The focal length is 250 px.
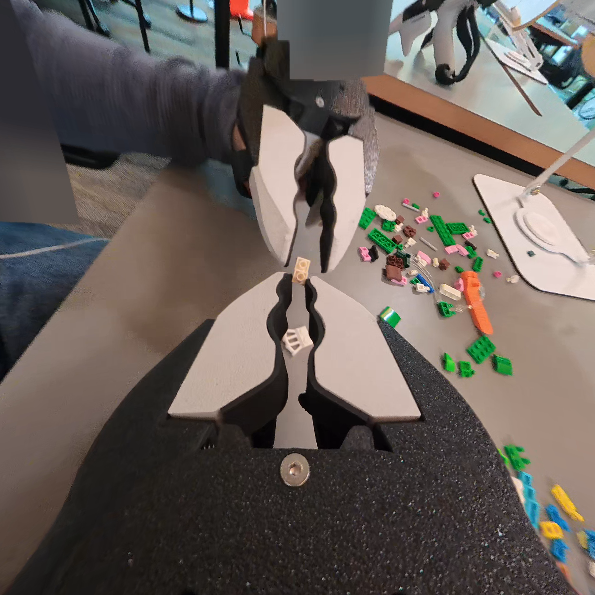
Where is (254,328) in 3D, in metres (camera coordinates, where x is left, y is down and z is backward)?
(0.015, 0.011, -0.090)

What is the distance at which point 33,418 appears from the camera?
138 millimetres

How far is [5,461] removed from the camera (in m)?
0.128

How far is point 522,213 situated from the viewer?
1.254 feet

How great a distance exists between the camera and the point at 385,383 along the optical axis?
0.234 ft

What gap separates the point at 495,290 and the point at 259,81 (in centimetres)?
31.9

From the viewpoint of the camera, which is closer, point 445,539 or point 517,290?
point 445,539

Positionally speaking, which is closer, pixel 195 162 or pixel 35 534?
pixel 35 534

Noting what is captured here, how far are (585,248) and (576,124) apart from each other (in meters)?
0.420

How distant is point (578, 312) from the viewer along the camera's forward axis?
0.315 m

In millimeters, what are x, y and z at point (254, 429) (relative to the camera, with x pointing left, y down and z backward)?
(13, 39, -73)

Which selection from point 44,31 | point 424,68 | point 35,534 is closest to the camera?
point 35,534

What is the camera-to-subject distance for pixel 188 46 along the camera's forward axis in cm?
186.8

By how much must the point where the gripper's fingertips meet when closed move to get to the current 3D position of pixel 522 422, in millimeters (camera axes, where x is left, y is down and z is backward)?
(-197, 120, -76)

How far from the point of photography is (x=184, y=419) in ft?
0.205

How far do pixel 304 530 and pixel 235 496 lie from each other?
0.013m

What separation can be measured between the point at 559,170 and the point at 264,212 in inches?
25.32

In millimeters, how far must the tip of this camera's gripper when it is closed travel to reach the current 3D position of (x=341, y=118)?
112

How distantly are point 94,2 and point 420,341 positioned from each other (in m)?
3.016

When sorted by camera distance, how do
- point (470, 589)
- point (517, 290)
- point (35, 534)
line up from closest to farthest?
1. point (470, 589)
2. point (35, 534)
3. point (517, 290)

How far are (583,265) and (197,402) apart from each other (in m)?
0.538

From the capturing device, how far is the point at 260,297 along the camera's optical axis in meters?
0.106

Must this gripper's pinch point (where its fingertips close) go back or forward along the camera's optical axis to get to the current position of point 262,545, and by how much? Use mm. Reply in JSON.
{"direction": "back", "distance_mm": 103}

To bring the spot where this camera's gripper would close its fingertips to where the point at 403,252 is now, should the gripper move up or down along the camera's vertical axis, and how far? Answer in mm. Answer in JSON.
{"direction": "up", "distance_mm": 39}

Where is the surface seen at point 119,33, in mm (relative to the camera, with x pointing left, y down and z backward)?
(1196, -1772, -1674)

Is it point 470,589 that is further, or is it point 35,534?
point 35,534

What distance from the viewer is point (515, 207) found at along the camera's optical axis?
0.397 m
